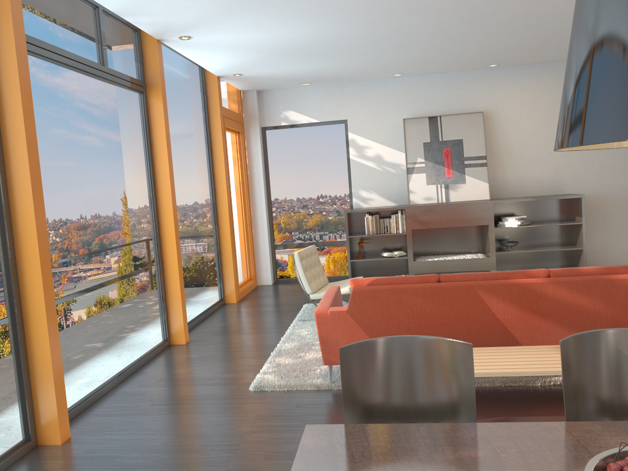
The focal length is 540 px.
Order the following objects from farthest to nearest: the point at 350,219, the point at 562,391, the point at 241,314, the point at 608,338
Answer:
the point at 350,219 → the point at 241,314 → the point at 562,391 → the point at 608,338

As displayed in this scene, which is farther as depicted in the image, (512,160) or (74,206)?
(512,160)

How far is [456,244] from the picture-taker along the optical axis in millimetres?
7940

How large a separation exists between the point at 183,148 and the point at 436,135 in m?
3.91

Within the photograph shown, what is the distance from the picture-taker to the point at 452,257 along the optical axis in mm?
7971

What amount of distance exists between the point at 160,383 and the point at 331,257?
4.73 meters

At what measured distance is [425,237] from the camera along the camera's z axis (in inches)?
315

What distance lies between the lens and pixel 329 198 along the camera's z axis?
350 inches

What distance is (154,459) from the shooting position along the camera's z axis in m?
3.26

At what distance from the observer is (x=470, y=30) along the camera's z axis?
6.04m

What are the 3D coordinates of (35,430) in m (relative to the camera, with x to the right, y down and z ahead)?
(-1.82, 1.31, 3.56)

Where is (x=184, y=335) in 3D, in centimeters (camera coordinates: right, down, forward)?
(-136, 110, 573)

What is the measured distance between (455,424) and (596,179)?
755cm

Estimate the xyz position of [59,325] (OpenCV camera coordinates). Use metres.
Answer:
(-1.84, 0.68, 3.92)

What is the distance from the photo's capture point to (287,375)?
446cm

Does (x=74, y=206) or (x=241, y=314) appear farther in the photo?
(x=241, y=314)

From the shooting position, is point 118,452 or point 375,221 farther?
point 375,221

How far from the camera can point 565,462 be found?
1.58 metres

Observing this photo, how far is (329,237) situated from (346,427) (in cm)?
705

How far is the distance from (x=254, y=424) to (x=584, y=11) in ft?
10.5

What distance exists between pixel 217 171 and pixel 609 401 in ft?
20.5

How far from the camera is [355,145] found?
8667 mm

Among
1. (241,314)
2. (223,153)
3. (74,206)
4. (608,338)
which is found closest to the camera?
(608,338)
